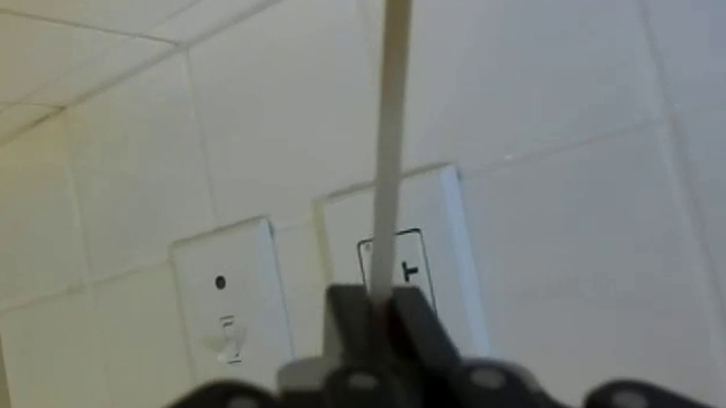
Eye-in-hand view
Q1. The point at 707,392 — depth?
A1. Estimated at 32.6cm.

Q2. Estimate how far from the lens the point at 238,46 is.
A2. Close to 45.2cm.

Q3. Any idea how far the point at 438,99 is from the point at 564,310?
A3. ~10.5cm

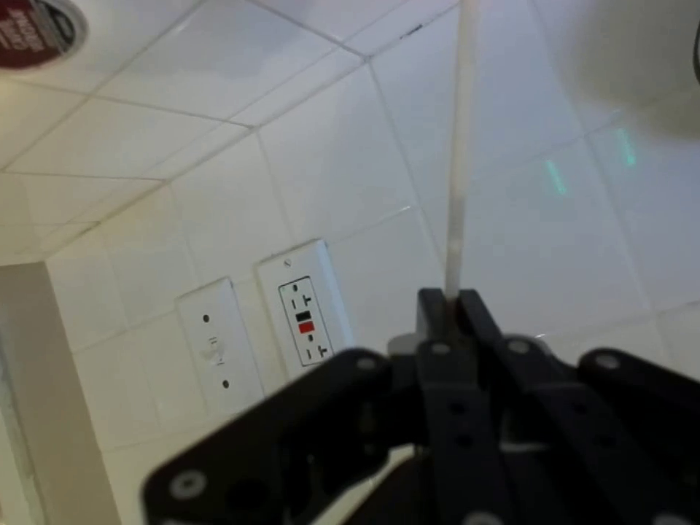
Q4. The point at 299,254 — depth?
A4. Estimated at 42.2cm.

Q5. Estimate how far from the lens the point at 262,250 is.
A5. Close to 44.8cm.

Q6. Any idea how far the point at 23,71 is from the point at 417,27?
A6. ~25.1cm

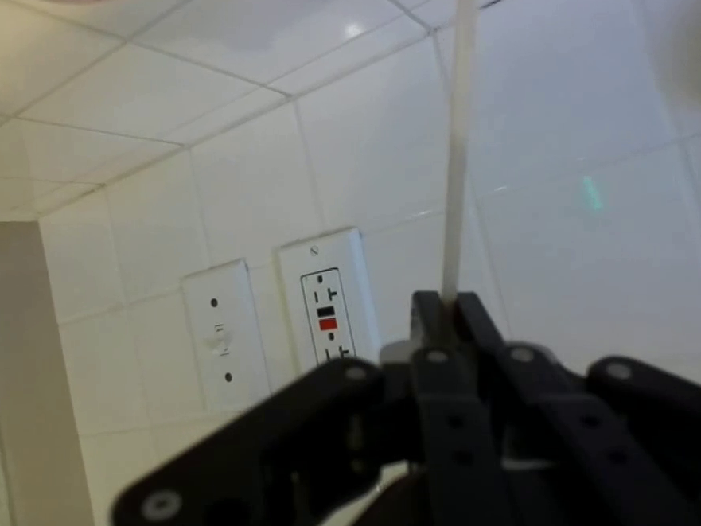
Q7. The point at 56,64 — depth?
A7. Estimated at 31.3cm.

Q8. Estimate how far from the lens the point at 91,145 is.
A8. Close to 44.2cm.

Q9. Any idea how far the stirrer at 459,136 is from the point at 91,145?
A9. ~35.6cm

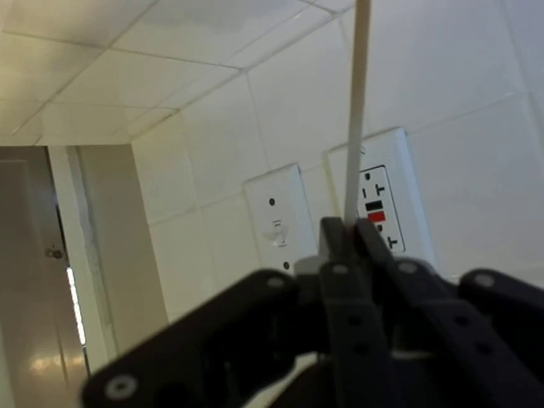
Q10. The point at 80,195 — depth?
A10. Estimated at 71.5cm.

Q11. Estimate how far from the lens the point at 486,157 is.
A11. Close to 31.3cm.

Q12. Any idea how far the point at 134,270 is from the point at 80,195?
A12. ~17.0cm

